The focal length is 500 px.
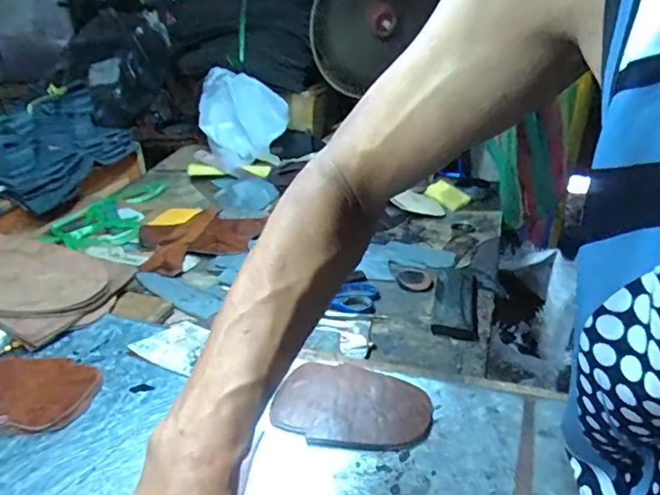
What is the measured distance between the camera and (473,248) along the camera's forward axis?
34.97 inches

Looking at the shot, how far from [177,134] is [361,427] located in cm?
127.4

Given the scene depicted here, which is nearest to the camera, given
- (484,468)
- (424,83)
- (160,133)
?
(424,83)

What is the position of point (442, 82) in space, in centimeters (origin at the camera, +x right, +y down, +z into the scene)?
(6.4, -9.3, 28.4)

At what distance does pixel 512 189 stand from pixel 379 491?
753mm

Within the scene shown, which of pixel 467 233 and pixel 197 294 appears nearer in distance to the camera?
pixel 197 294

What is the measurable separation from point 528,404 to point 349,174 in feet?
0.983

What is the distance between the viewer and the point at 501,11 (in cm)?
24.7

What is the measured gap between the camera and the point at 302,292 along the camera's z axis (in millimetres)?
336

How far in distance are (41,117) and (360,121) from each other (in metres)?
0.927

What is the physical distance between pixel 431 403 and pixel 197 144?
1214 millimetres

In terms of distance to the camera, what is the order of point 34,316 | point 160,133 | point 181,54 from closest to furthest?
point 34,316
point 181,54
point 160,133

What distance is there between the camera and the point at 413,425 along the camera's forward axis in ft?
1.534

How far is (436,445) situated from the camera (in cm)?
45.1

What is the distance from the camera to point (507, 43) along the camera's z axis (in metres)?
0.256

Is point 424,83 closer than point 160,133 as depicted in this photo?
Yes

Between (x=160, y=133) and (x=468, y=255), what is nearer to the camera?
(x=468, y=255)

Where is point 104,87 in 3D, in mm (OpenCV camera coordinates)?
(-653, -466, 1451)

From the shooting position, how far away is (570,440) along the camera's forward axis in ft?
1.230

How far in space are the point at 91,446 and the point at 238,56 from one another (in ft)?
3.284

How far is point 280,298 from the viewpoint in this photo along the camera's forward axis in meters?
0.328

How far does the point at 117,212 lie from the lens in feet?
3.302

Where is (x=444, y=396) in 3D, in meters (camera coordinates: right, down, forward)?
(0.114, 0.149, 0.500)
